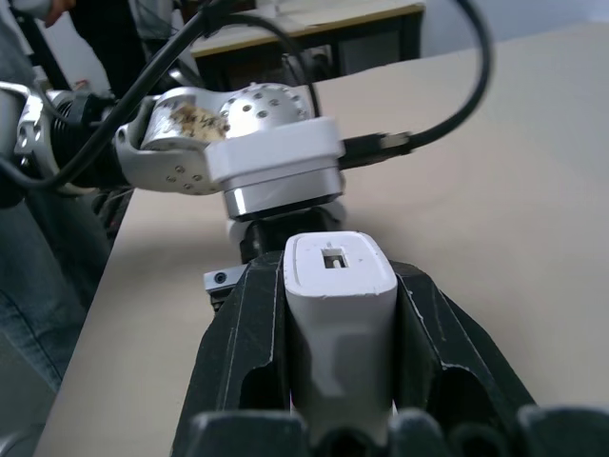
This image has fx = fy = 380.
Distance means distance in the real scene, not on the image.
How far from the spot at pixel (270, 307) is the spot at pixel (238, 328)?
0.7cm
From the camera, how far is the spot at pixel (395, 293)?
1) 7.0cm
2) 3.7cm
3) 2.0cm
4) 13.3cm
1) 7.0cm
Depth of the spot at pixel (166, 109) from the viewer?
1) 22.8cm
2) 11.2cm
1) 22.8cm
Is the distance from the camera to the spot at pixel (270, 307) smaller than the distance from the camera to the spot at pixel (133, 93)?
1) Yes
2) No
1) Yes
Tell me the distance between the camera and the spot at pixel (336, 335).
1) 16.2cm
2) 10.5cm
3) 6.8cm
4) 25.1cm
3) 6.8cm
